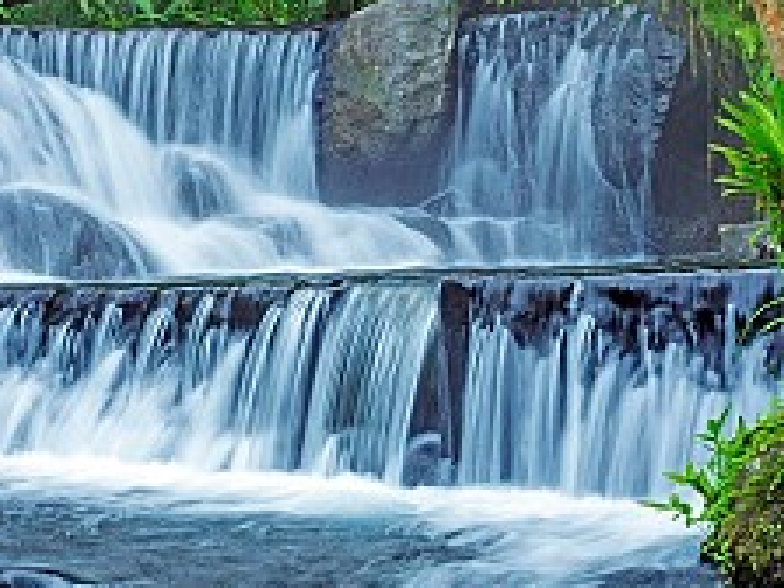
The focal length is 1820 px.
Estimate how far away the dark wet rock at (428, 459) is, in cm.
710.5
